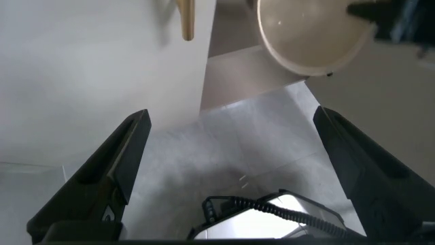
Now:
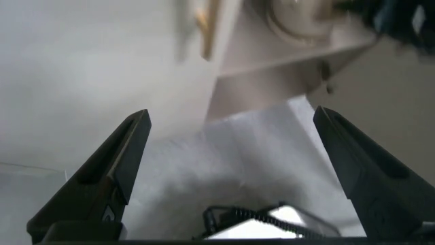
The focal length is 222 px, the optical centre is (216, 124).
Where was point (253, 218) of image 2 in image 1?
[252, 208]
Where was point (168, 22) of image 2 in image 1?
[139, 4]
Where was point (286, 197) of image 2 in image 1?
[287, 185]
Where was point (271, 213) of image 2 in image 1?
[271, 201]
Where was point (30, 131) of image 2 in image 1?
[14, 128]
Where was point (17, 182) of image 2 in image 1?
[12, 180]
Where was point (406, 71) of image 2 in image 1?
[408, 49]
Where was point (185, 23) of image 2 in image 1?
[159, 4]
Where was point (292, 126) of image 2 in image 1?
[292, 112]
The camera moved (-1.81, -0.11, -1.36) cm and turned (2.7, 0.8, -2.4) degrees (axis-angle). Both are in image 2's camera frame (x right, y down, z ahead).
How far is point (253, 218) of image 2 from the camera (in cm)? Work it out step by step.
In image 1: (252, 208)
Lens distortion: small
Corrected for the turn = (252, 208) rotated by (-2.7, -0.8, 2.4) degrees = (246, 221)
Parallax in x = 246 − 253 = -7 px, too small to triangulate
Depth ≈ 49.0 cm
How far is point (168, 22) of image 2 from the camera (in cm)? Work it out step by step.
In image 1: (139, 4)
Lens distortion: small
Corrected for the turn = (139, 4) rotated by (-2.7, -0.8, 2.4) degrees = (142, 14)
Parallax in x = 142 − 168 = -26 px
Pixels from centre = 142 − 216 = -74 px
Depth = (focal length × move right − pixels from centre × move ahead) / parallax = (222 × (-1.81) − (-74) × (-1.36)) / (-26) = (-401.82 − 100.64) / (-26) = -502.46 / (-26) = 19.3 cm
